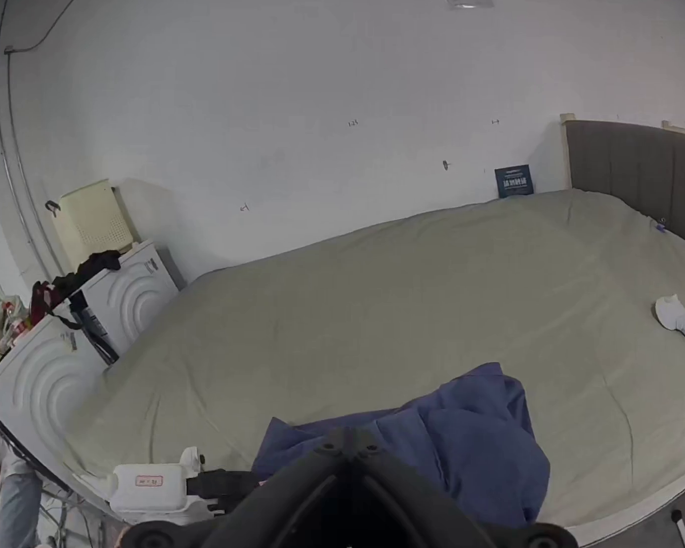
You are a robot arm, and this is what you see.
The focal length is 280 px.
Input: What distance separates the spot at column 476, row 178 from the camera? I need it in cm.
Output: 114.0 cm
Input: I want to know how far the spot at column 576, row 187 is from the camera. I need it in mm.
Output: 916 mm
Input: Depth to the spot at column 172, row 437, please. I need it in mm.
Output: 443 mm
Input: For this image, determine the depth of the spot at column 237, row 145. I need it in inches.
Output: 48.8 in
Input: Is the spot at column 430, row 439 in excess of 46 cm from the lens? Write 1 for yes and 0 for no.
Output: 0
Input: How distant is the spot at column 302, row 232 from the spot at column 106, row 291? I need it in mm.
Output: 1016 mm
